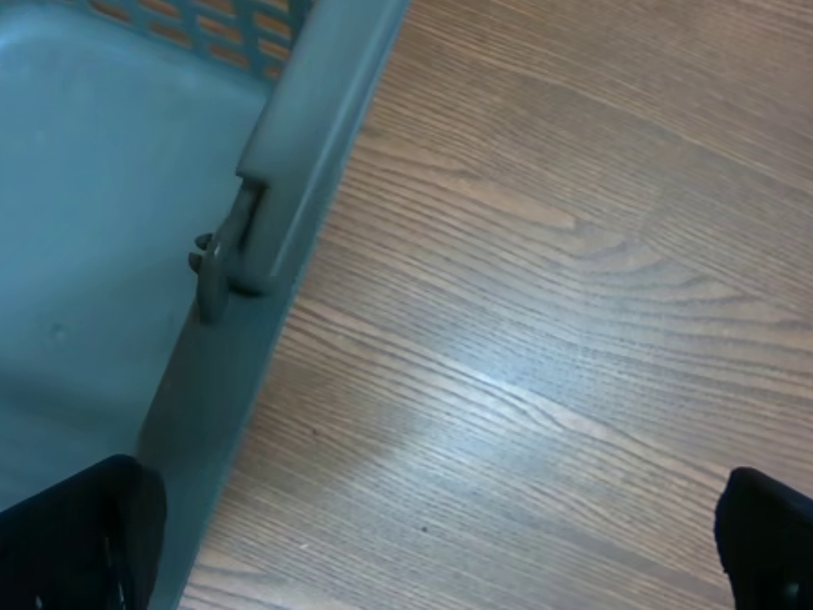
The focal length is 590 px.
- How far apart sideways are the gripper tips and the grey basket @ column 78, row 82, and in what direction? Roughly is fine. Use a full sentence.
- Measured left/right from the fingertips, the grey basket sits 23 cm to the left.
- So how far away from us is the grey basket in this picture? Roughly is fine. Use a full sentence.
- Looking through the camera, the grey basket is about 38 cm away.
